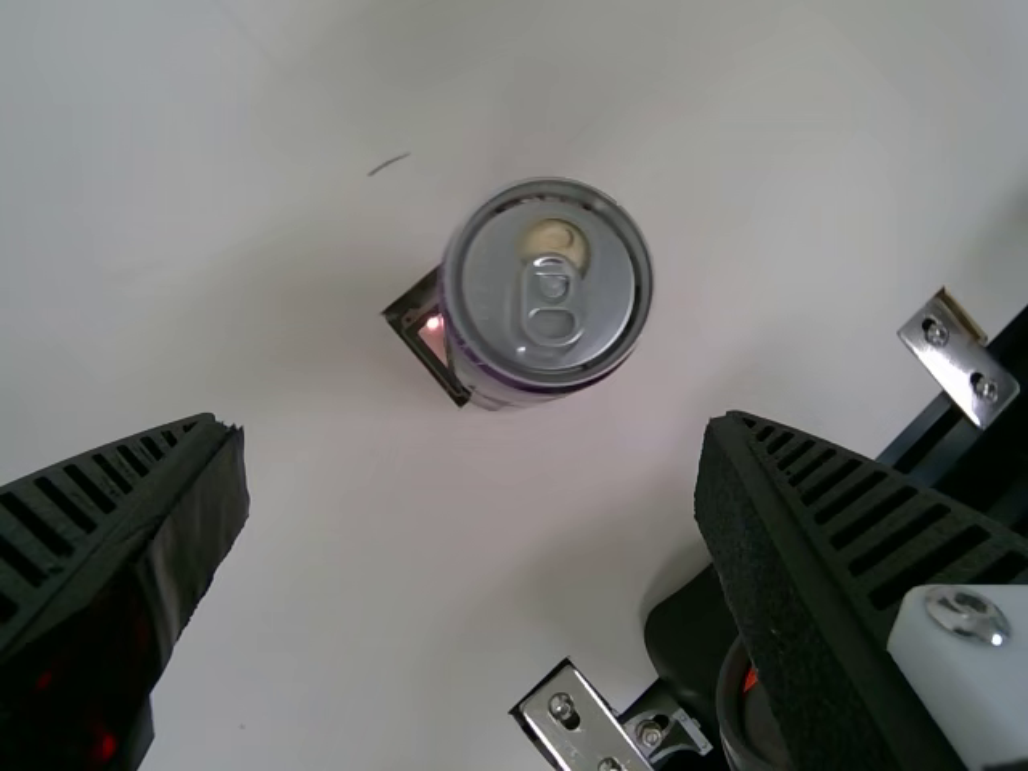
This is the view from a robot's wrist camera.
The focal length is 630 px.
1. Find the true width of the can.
5.6 cm
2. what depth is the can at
16.1 cm
